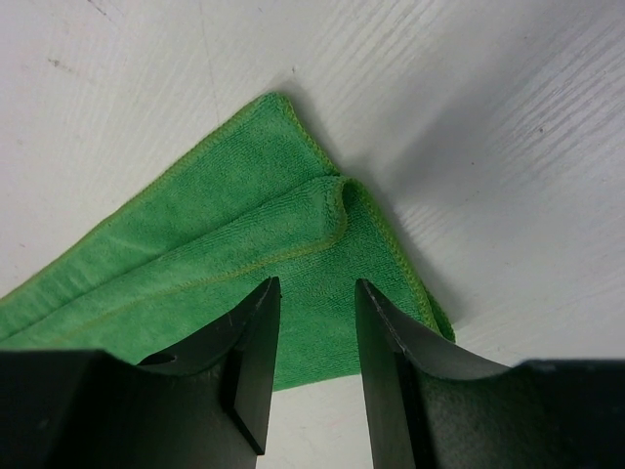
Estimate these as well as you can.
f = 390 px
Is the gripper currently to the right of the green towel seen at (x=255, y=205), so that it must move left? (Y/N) Y
